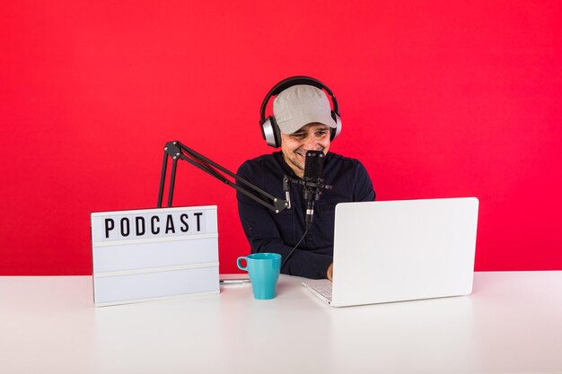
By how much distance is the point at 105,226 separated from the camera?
4.25 feet

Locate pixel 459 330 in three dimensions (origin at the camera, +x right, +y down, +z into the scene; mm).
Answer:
(366, 295, 1099)

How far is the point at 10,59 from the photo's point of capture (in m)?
2.83

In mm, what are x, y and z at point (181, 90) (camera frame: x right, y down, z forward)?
(-536, -523, 2891)

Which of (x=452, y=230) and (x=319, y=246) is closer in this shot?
(x=452, y=230)

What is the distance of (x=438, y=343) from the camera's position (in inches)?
40.4

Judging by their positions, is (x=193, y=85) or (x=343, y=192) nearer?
(x=343, y=192)

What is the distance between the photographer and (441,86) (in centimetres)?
294

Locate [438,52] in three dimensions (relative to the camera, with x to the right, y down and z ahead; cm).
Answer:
(86, -73, 292)

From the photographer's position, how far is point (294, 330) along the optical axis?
110 cm

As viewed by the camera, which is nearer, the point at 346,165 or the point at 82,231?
the point at 346,165

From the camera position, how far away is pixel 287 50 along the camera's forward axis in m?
2.88

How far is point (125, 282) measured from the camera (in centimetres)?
130

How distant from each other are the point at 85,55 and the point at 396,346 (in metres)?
2.44

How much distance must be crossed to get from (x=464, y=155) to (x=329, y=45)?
0.97 meters

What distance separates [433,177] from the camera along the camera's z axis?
117 inches

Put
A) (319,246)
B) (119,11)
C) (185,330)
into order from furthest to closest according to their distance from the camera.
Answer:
1. (119,11)
2. (319,246)
3. (185,330)

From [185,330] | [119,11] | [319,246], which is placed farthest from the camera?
[119,11]

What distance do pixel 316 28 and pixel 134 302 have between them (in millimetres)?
2020

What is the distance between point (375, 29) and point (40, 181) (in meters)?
2.00

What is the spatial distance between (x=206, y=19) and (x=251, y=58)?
0.32m

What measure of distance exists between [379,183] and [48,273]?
190cm

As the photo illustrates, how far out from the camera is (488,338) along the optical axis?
41.3 inches
